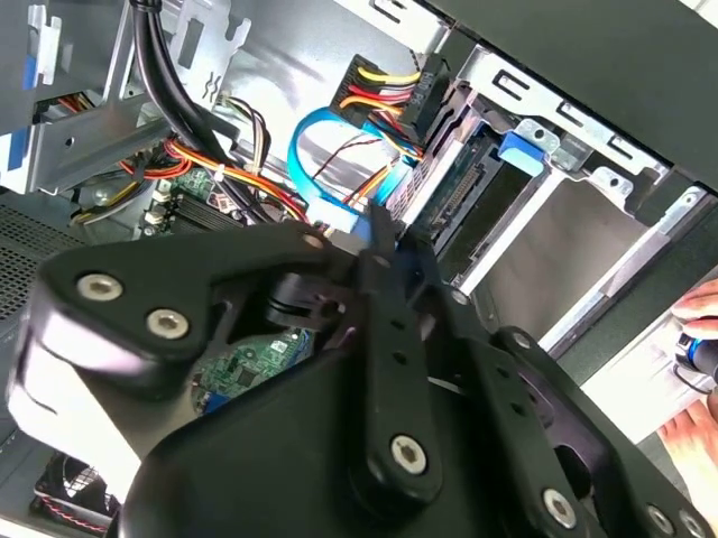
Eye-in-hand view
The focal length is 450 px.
Work out how far the spot at pixel (358, 58) is from the camera's viewpoint. I need it in millimeters. Answer in JSON.
=> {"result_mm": 162}
camera to the spot at pixel (92, 401) distance pls
I need it in millimeters. Answer in JSON.
=> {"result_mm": 64}
Is it the case that the spot at pixel (241, 383) is closer to the camera than the spot at pixel (270, 118)? Answer in JSON.
=> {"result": false}
Camera-to-spot at pixel (72, 417) range, in millimeters? Answer in JSON.
=> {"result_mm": 69}
What is the distance between the camera and the spot at pixel (376, 243), in millimeters? Answer in JSON.
=> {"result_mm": 132}
In this picture, how far from the camera is the spot at pixel (250, 197), in millimeters? Answer in JSON.
=> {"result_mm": 270}
how far the spot at pixel (250, 197) from the spot at pixel (92, 401)
I need it in millimeters. Answer in JSON.
=> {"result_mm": 216}
